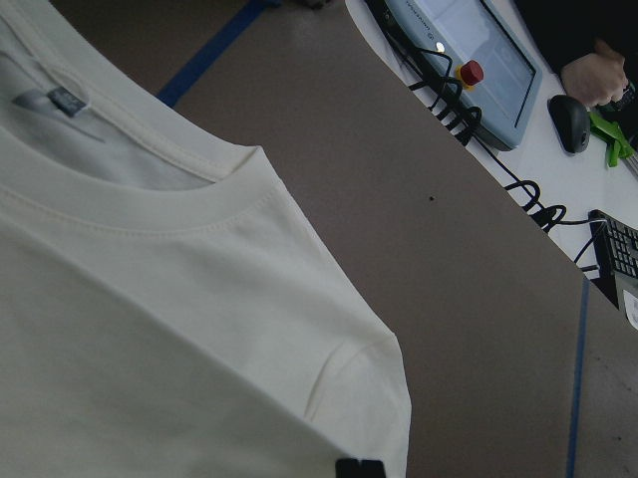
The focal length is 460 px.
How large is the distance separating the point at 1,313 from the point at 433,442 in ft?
0.802

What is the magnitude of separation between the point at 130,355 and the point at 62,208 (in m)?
0.070

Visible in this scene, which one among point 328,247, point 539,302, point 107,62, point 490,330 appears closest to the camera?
point 107,62

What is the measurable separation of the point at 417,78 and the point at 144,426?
0.516 metres

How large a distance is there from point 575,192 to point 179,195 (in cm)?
72.6

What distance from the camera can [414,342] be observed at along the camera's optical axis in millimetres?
303

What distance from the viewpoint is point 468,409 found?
0.315m

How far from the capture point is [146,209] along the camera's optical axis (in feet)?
0.725

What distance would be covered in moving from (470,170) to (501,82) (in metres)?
0.321

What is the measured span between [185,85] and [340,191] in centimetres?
11.3

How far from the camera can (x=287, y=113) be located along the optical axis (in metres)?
0.294

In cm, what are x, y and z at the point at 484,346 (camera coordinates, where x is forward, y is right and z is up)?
(34.5, 12.3, -8.1)

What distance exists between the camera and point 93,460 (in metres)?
0.181

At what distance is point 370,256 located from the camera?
0.990 feet

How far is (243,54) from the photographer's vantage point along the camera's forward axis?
0.287 meters

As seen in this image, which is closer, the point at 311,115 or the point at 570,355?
the point at 311,115

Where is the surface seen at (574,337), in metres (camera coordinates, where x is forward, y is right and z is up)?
(0.426, 0.235, -0.092)

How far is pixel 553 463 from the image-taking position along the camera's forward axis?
0.354m

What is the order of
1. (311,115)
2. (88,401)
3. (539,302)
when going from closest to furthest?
1. (88,401)
2. (311,115)
3. (539,302)

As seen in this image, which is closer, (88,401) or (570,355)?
(88,401)

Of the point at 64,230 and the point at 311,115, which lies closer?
the point at 64,230

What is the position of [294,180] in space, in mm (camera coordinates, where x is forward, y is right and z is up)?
(282, -16, 35)

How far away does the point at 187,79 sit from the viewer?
0.257m
